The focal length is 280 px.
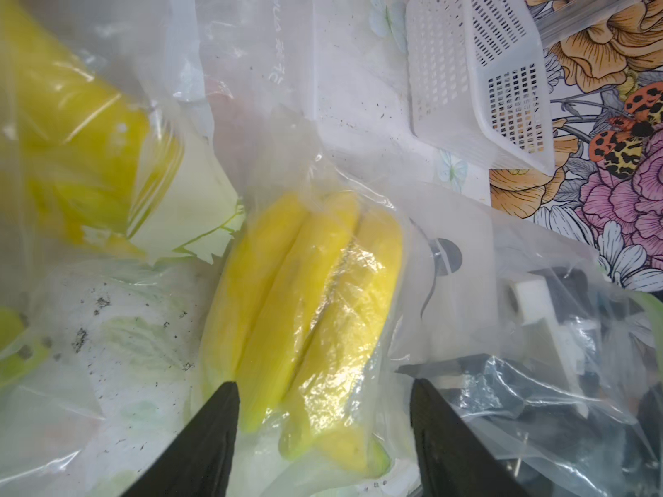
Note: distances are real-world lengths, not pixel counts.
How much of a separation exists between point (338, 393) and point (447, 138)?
0.349 metres

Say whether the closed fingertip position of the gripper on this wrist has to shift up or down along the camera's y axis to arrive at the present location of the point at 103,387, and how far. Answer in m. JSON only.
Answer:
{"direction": "down", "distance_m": 0.029}

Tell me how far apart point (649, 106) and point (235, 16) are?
0.687m

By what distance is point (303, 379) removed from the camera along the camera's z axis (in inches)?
6.03

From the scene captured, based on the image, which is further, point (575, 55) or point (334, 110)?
point (575, 55)

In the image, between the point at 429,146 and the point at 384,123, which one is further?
the point at 429,146

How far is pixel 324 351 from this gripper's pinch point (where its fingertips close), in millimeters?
61

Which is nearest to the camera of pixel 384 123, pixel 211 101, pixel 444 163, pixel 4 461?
pixel 4 461

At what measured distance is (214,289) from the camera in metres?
0.210

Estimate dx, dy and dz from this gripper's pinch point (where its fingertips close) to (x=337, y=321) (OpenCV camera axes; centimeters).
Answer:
(0.4, -0.9, 6.5)

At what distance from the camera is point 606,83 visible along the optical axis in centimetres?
52.8

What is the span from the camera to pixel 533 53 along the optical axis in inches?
21.03

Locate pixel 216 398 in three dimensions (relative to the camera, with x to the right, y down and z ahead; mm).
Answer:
(-35, 42, 84)

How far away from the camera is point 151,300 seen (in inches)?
7.20

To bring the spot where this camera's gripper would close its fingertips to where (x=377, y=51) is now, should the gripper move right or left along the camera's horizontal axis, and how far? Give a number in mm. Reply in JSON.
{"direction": "right", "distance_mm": 62}

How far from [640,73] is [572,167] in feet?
0.549

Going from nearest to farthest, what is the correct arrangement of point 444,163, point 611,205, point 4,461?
point 4,461 < point 444,163 < point 611,205

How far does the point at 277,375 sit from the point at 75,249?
0.135 metres

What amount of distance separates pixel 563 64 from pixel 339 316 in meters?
0.749

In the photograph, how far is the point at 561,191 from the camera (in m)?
0.576

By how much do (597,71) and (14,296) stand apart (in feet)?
2.822

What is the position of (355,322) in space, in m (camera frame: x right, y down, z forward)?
(0.014, 0.040, 0.164)

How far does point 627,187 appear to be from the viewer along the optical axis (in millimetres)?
506

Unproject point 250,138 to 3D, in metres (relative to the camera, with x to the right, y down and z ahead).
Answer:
(-0.069, -0.088, 0.236)

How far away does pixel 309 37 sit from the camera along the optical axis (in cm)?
28.8

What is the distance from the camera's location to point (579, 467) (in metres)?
0.181

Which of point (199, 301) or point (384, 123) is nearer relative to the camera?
point (199, 301)
